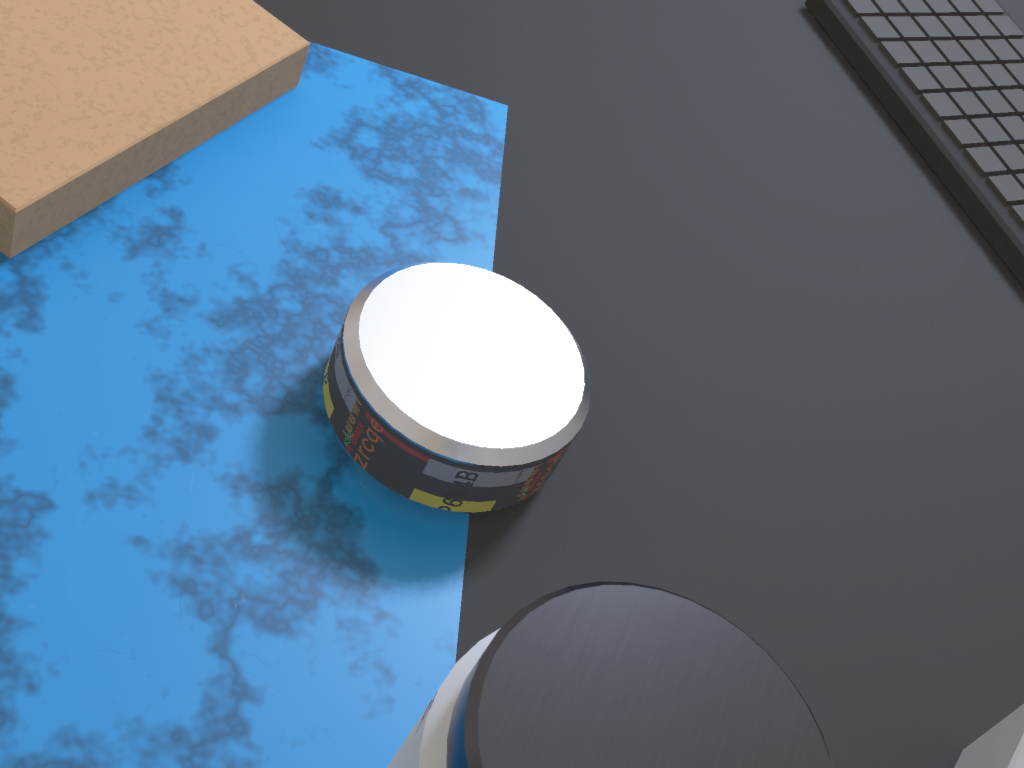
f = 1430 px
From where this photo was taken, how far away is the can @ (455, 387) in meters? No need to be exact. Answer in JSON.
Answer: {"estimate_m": 0.45}
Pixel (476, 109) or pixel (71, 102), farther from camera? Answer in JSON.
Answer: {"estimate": "pixel (476, 109)"}
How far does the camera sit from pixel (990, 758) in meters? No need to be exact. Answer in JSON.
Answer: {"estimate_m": 0.44}
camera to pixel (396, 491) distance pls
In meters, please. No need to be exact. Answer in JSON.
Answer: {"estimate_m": 0.46}
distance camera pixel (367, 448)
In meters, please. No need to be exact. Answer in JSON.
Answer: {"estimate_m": 0.45}
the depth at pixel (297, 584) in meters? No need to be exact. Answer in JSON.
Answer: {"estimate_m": 0.43}
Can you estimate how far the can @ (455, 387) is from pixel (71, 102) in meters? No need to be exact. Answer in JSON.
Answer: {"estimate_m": 0.17}
